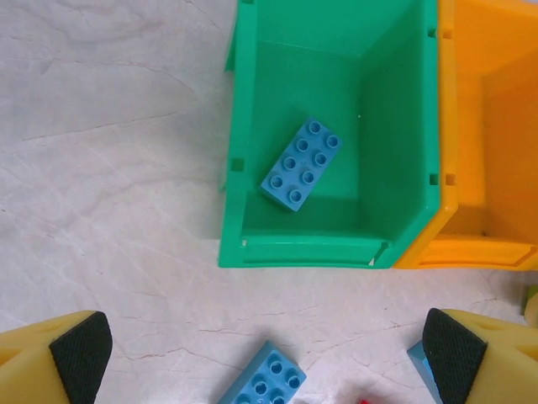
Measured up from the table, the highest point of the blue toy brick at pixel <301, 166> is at 2.8 cm.
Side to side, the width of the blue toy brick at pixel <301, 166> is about 3.1 cm.
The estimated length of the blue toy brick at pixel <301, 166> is 6.5 cm.
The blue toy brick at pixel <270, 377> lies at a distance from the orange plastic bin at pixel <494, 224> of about 22.4 cm.
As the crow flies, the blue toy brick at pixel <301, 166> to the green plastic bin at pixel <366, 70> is 10.6 cm.
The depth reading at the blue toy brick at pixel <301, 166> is 23.0 cm.
